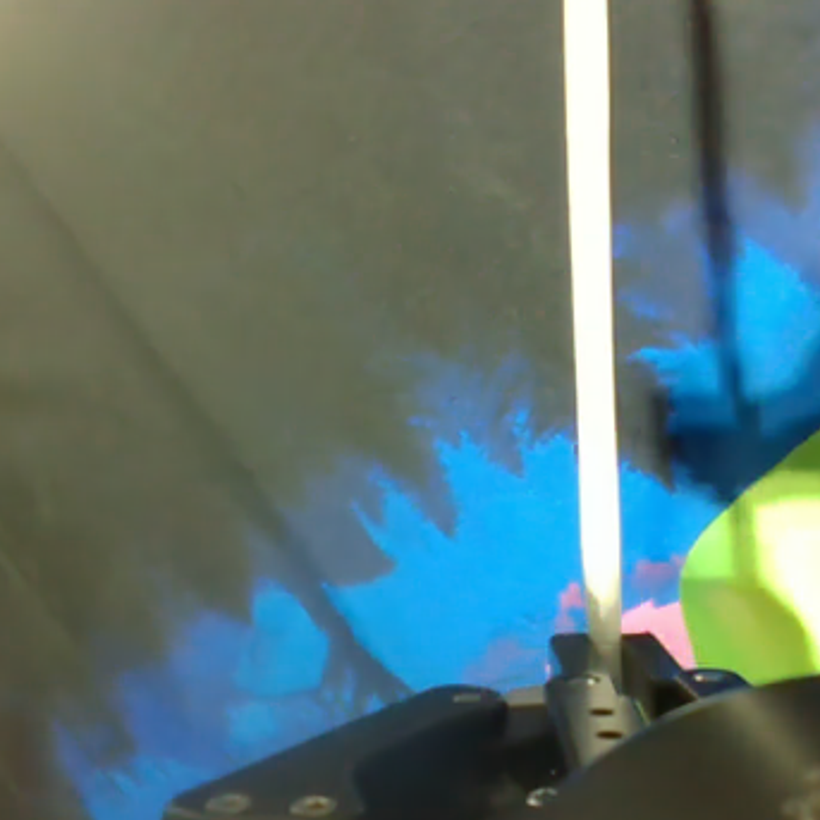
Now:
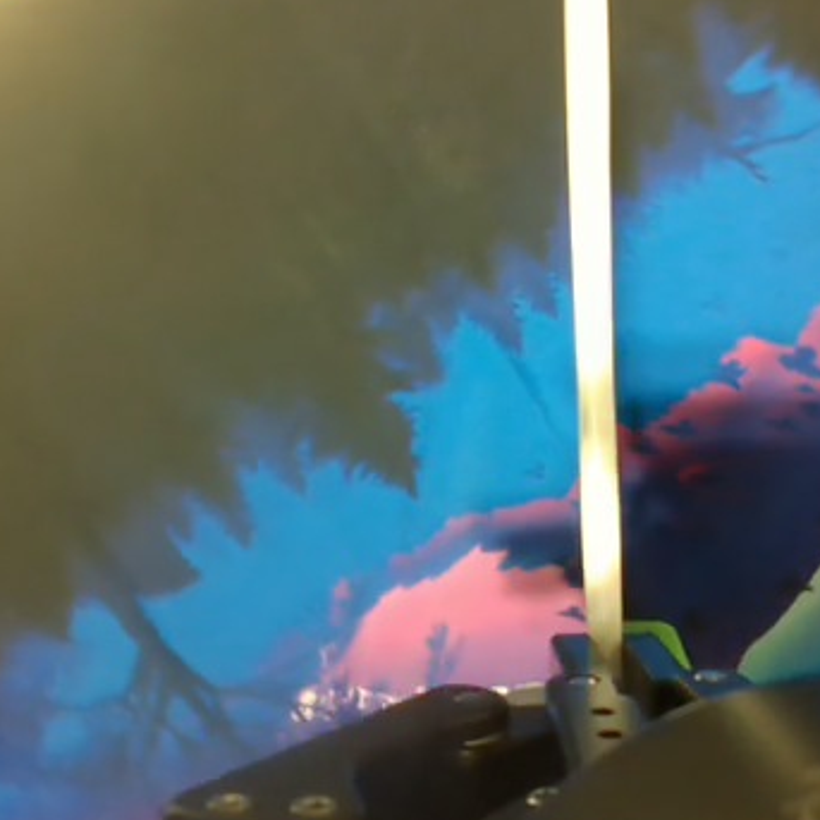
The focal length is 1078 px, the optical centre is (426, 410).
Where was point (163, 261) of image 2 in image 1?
[330, 172]
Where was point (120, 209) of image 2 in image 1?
[272, 102]
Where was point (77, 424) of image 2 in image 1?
[240, 380]
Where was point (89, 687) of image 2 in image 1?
[276, 677]
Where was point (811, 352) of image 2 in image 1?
out of view
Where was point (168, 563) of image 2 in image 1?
[360, 552]
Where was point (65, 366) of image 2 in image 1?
[221, 309]
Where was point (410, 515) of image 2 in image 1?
[663, 509]
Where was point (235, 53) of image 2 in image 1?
out of view
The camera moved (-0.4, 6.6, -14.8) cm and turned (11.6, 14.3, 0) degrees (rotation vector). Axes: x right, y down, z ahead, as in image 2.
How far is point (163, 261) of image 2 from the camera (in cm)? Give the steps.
Same point in image 1: (330, 172)
Lens distortion: small
With the camera's turn undone = (330, 172) rotated by (-11.6, -14.3, 0) degrees = (52, 388)
Disparity in y = 388 - 261 = 127 px
Pixels from centre = 388 - 410 = -22 px
Depth = (focal length × move down - pixels from centre × move ahead) / disparity = (1078 × 6.6 - (-22) × (-14.8)) / 127 = (7114.8 - 325.6) / 127 = 6789.2 / 127 = 53.5 cm
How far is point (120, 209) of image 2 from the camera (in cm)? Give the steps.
Same point in image 1: (272, 102)
Lens distortion: small
With the camera's turn undone = (272, 102) rotated by (-11.6, -14.3, 0) degrees = (-8, 316)
Disparity in x = -8 - 120 = -128 px
Pixels from centre = -8 - 426 = -434 px
Depth = (focal length × move right - pixels from centre × move ahead) / disparity = (1078 × (-0.4) - (-434) × (-14.8)) / (-128) = (-431.2 - 6423.2) / (-128) = -6854.4 / (-128) = 53.5 cm
